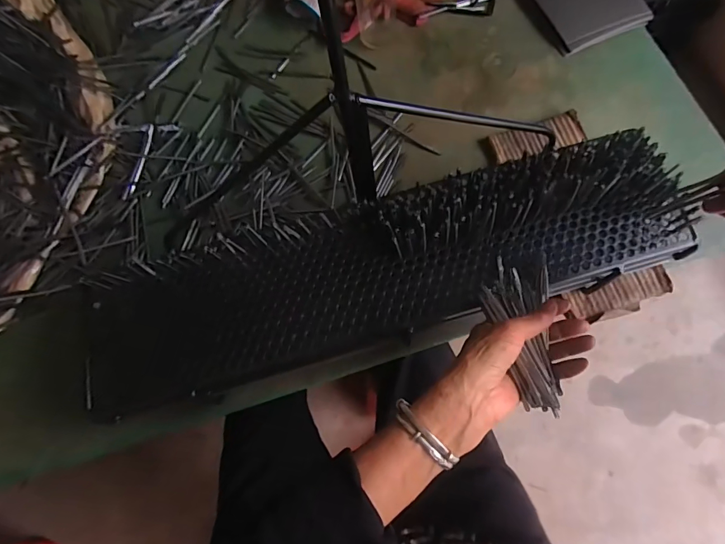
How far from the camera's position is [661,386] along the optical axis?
38.45 inches

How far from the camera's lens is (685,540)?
862 mm

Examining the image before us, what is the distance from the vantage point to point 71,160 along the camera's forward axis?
544 mm

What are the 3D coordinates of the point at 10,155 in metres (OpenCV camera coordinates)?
(-0.450, -0.149, 0.559)

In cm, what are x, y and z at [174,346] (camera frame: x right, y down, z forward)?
(-18.9, 7.5, 42.9)

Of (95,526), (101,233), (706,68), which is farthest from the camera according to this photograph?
(706,68)

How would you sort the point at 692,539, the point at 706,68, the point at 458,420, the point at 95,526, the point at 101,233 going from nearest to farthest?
the point at 458,420, the point at 101,233, the point at 692,539, the point at 95,526, the point at 706,68

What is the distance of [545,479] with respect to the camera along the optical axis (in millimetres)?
937

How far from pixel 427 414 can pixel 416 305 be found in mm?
118

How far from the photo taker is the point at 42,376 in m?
0.474

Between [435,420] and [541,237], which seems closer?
[435,420]

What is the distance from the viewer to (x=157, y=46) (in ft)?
2.060

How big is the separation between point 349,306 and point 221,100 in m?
0.383

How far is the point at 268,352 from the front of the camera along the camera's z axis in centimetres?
39.5

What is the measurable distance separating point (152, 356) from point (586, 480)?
3.211ft

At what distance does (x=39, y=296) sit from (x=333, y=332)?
393mm

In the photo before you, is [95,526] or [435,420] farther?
[95,526]

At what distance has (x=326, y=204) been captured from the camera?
0.525 m

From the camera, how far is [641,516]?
897 millimetres

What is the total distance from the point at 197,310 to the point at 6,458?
278mm

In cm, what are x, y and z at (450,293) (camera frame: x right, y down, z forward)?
(8.6, 2.1, 39.5)

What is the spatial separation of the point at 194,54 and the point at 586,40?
566 millimetres

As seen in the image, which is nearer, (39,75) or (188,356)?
(188,356)
